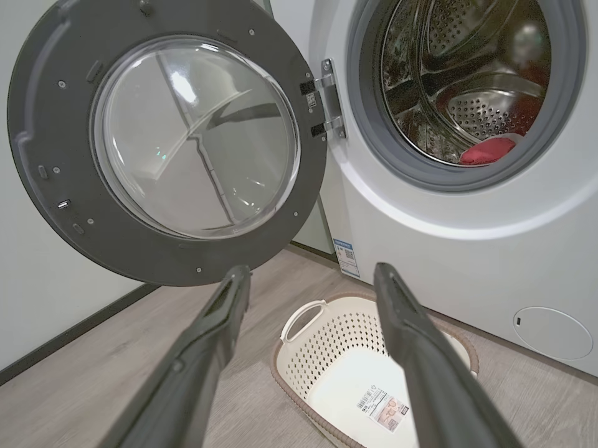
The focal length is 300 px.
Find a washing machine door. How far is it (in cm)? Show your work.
Pixel: (166, 143)
Edge pixels: (10, 142), (325, 142)
Apparent span = 325 - 10 = 315 px
Actual span ≈ 46.7 cm
Depth = focal length · actual span / apparent span = 300 · 46.7 / 315 = 44.5 cm
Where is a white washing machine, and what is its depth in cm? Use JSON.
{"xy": [534, 249], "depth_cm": 44.2}
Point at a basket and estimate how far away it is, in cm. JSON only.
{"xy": [347, 368], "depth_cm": 62.8}
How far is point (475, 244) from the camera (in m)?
0.51
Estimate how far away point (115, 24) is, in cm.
35.8
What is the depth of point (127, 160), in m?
0.40
